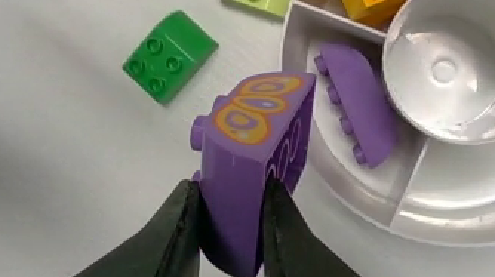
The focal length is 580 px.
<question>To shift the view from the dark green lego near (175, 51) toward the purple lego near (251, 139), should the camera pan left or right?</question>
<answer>right</answer>
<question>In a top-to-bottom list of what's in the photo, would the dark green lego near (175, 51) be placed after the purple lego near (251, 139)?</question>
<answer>no</answer>
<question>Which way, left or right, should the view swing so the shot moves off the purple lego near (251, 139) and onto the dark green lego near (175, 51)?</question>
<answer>left</answer>
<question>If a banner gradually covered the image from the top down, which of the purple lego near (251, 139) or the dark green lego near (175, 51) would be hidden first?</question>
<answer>the dark green lego</answer>
